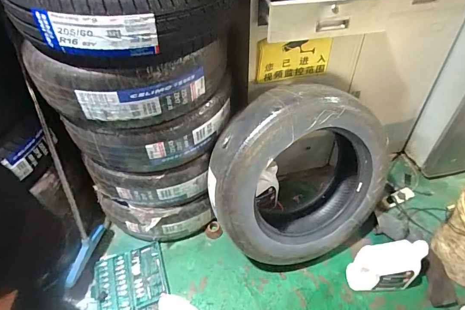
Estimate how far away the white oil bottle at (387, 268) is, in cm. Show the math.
Opposite edges: (346, 266), (422, 264)
Real span ≈ 28.9 cm
Span in the image = √((422 − 346)² + (266 − 264)²) = 76 px
Focal length ≈ 330 px
Depth = focal length × real span / span in the image = 330 × 28.9 / 76 = 125.5 cm
